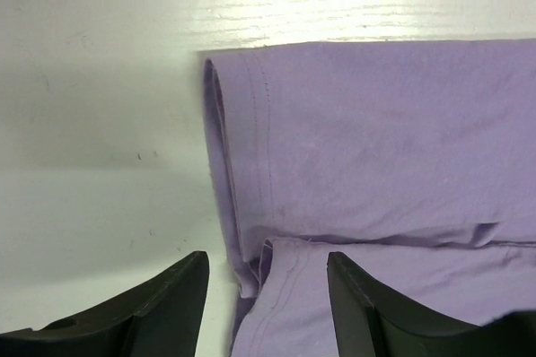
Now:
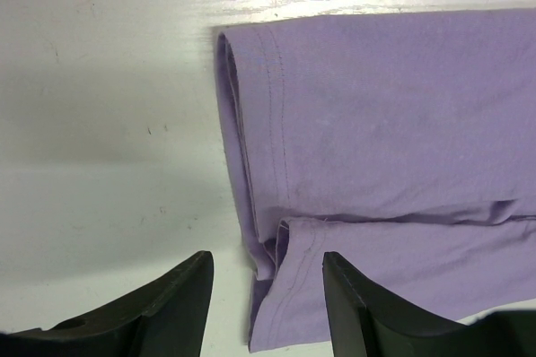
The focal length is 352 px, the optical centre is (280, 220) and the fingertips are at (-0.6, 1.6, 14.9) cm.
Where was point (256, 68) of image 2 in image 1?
[241, 93]
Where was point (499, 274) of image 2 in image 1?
[481, 297]
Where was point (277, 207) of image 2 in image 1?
[262, 227]
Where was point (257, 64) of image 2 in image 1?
[243, 89]
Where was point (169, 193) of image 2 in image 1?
[156, 213]
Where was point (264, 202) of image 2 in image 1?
[249, 221]
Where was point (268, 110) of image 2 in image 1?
[253, 134]
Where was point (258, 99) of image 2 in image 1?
[243, 123]
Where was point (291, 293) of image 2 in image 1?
[273, 311]
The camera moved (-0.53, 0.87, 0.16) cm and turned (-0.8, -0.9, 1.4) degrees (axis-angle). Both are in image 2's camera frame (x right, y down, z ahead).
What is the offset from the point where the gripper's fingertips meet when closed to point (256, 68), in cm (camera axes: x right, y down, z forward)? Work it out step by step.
Same point in image 1: (241, 93)
Lens distortion: small
Without the rotation = (241, 93) rotated by (0.8, 0.9, -1.4) degrees = (243, 89)
Disparity in y = 89 − 68 = 21 px
Pixels from centre = 89 − 220 = -131 px
Depth = (focal length × move down − pixels from centre × move ahead) ÷ disparity = (352 × 0.87 − (-131) × 0.16) ÷ 21 = (306.24 − (-20.96)) ÷ 21 = 327.2 ÷ 21 = 15.6 cm
Right of the camera = (x − centre x) × depth ÷ focal length = (256 − 280) × 15.6 ÷ 352 = -1.1 cm
Down from the camera = (y − centre y) × depth ÷ focal length = (68 − 220) × 15.6 ÷ 352 = -6.7 cm
Offset = (right, down, depth) − fingertips = (-1.1, -6.7, 15.6) − (-0.6, 1.6, 14.9) = (-0.5, -8.3, 0.7) cm
Would closing now pinch that exact spot? no
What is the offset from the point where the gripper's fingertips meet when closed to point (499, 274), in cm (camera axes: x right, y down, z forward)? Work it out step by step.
Same point in image 1: (481, 297)
Lens distortion: small, but the parallax is too slight for a reliable depth
Depth by eye ≈ 27.2 cm
Right of the camera ≈ 17.1 cm
Down from the camera ≈ 4.3 cm
Offset = (right, down, depth) − fingertips = (17.1, 4.3, 27.2) − (-0.6, 1.6, 14.9) = (17.7, 2.7, 12.3) cm
Would closing now pinch that exact spot? no
